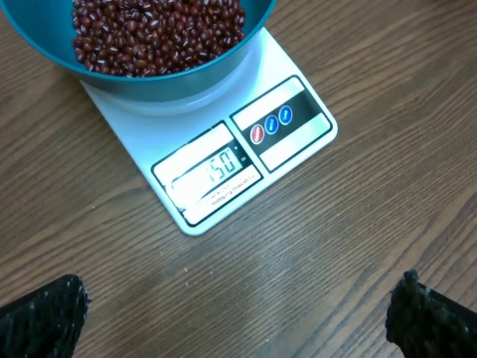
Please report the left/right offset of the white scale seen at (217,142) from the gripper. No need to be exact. 2 cm to the left
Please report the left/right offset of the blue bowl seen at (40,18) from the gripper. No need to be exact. 13 cm to the left
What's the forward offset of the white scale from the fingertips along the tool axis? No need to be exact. 17 cm
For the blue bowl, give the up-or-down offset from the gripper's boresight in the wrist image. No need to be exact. 8 cm up
